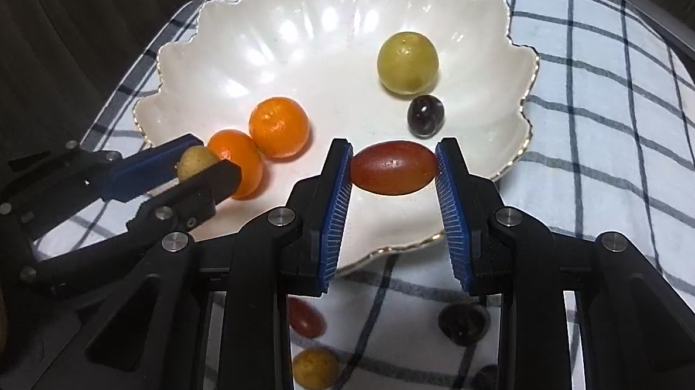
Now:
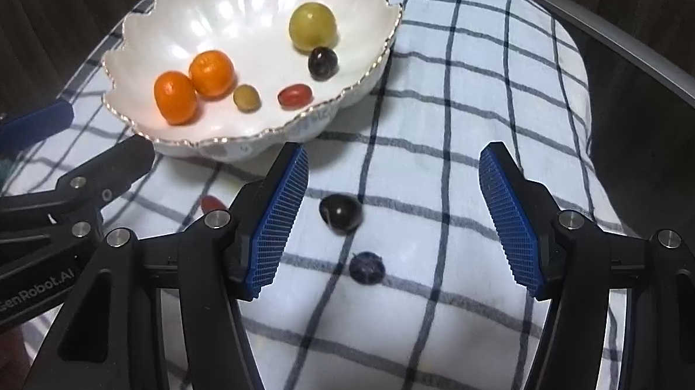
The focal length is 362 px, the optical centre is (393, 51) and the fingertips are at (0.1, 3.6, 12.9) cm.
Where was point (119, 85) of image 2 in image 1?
[151, 137]
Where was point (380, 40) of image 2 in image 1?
[507, 91]
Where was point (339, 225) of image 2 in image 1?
[461, 336]
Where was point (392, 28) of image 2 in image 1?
[528, 81]
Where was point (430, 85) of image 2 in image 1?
[554, 142]
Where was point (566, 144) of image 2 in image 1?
out of view
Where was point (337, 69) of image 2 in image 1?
[443, 122]
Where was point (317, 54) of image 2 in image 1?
[420, 106]
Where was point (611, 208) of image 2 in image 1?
out of view
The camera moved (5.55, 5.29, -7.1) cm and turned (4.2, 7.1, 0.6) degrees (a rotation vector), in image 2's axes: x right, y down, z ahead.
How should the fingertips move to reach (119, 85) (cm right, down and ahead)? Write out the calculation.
Same point in image 1: (151, 137)
Lens distortion: too large to triangulate
Estimated depth ≈ 24.6 cm
Right of the camera ≈ -23.8 cm
Down from the camera ≈ 2.9 cm
From the fingertips = (right, down, depth) - fingertips = (-23.8, 2.9, 24.6) - (0.1, 3.6, 12.9) = (-23.9, -0.7, 11.7) cm
Would the fingertips close on that exact spot? no
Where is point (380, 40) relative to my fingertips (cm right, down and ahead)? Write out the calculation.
Same point in image 1: (507, 91)
Lens distortion: small
Without the rotation = (507, 91) rotated by (-4.2, -7.1, -0.6) degrees = (461, 116)
Parallax in x = 461 - 380 = 81 px
Pixels from centre = 461 - 393 = 68 px
Depth = (focal length * move right - pixels from centre * move ahead) / parallax = (362 * 5.55 - 68 * (-7.1)) / 81 = (2009.1 - (-482.8)) / 81 = 2491.9 / 81 = 30.8 cm
Right of the camera = (x - centre x) * depth / focal length = (380 - 393) * 30.8 / 362 = -1.1 cm
Down from the camera = (y - centre y) * depth / focal length = (40 - 51) * 30.8 / 362 = -0.9 cm
From the fingertips = (right, down, depth) - fingertips = (-1.1, -0.9, 30.8) - (0.1, 3.6, 12.9) = (-1.2, -4.5, 17.9) cm
Would the fingertips close on that exact spot? no
